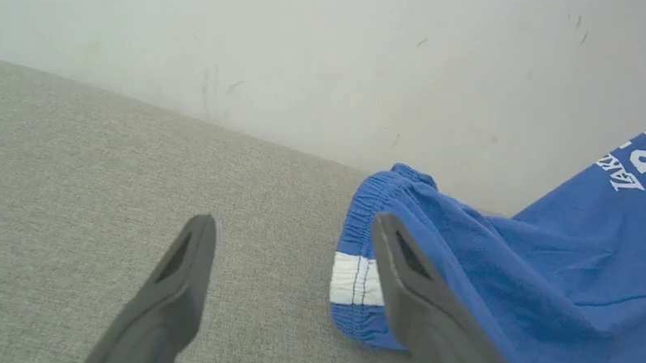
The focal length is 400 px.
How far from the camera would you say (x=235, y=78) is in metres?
0.508

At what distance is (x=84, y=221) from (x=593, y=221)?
1.136 ft

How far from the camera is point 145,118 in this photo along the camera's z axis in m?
0.361

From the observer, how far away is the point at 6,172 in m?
0.235

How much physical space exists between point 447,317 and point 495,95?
50.7 cm

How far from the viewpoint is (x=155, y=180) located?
0.275 metres

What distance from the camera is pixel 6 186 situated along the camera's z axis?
0.736ft

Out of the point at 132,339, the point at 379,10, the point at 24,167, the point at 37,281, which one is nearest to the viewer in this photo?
the point at 132,339

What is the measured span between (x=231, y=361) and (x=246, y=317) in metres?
0.025

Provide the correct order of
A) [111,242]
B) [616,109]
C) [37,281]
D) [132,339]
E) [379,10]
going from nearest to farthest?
[132,339], [37,281], [111,242], [379,10], [616,109]

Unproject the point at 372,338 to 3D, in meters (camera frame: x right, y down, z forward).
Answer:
(0.024, 0.076, 0.198)

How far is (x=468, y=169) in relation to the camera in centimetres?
58.1

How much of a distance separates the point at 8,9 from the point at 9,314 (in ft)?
1.552

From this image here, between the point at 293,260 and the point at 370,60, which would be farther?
the point at 370,60

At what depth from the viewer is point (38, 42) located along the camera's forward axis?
48.5 centimetres

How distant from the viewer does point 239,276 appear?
0.742ft

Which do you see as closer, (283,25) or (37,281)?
(37,281)

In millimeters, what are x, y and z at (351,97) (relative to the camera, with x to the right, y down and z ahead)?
(36, -109, 522)

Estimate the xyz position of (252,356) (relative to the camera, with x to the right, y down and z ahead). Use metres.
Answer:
(-0.033, 0.082, 0.189)

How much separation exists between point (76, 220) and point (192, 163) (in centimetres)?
10.4

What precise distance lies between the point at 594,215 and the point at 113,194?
1.119 ft

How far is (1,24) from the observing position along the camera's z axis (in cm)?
47.3

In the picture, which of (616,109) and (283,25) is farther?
(616,109)
